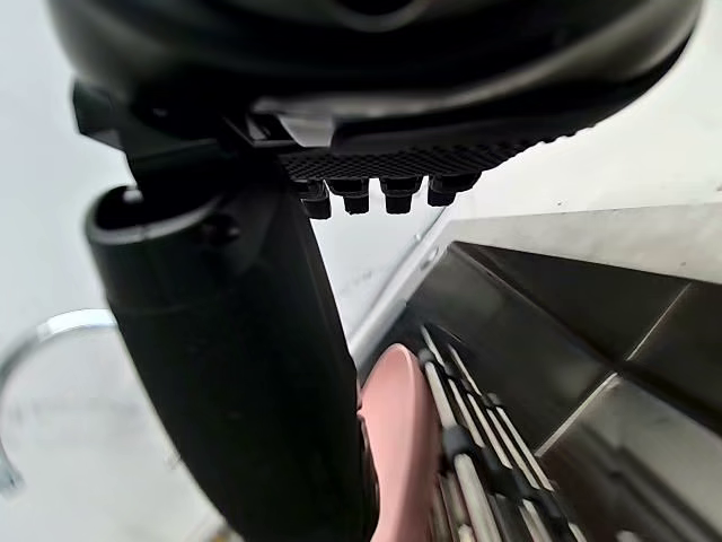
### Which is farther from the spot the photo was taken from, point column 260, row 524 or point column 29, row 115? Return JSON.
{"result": "point column 29, row 115"}

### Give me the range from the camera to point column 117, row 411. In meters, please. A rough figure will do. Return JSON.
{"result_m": 0.50}

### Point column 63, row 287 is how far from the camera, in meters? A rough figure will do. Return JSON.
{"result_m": 0.41}

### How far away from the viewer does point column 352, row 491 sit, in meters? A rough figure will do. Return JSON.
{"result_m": 0.07}

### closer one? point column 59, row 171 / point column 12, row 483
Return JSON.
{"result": "point column 59, row 171"}

